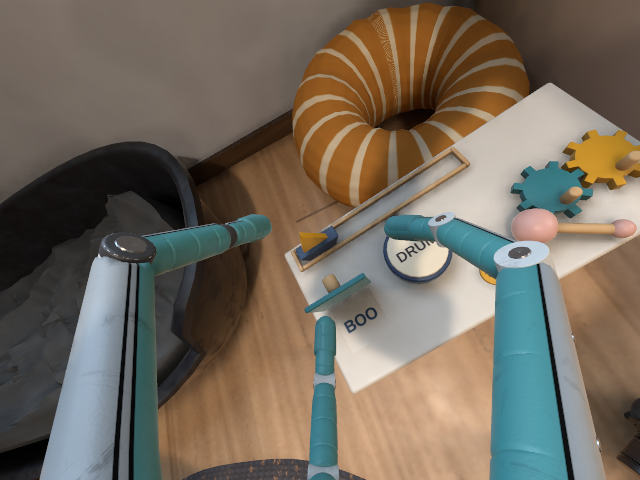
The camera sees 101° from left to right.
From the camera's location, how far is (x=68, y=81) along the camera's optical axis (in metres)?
0.521

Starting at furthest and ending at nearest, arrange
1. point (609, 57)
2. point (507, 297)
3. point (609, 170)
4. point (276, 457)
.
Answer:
point (276, 457) > point (609, 57) > point (609, 170) > point (507, 297)

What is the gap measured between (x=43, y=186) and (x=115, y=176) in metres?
0.171

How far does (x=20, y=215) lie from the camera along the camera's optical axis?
67.5 cm

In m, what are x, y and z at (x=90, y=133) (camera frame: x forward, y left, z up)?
(0.621, 0.541, 0.251)

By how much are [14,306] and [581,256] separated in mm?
1199

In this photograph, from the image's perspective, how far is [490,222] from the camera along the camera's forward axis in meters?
0.325

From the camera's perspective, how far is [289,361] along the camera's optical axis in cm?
60.4

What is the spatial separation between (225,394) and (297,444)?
203 mm

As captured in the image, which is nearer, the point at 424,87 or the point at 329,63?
the point at 329,63

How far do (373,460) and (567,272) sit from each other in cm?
46.9

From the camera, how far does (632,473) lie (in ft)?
1.226

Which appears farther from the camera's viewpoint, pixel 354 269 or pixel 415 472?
pixel 415 472

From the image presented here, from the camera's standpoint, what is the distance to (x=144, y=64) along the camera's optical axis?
1.769ft

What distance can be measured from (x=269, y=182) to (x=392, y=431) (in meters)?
0.667

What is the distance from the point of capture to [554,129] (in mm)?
334

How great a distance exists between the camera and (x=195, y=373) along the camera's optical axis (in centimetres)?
60.3

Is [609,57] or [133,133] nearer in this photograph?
[609,57]

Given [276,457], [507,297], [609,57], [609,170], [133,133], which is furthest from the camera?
[133,133]

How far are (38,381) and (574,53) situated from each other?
49.46 inches

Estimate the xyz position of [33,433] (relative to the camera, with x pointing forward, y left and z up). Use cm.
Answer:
(53.5, 58.1, -39.3)

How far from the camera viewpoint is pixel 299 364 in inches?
23.42

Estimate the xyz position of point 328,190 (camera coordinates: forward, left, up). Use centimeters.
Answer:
(56.8, -1.8, 10.7)
